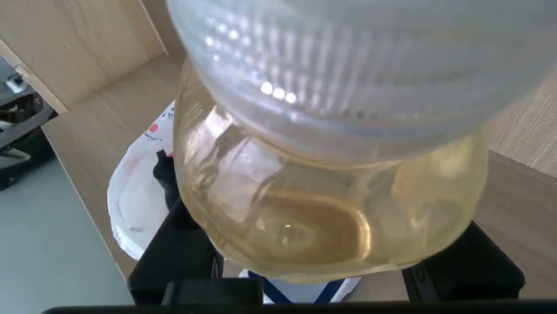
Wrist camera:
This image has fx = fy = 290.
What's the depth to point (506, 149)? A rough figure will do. 0.34 m
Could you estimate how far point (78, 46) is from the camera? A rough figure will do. 0.60 m
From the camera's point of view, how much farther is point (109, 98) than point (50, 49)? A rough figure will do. 0.11 m
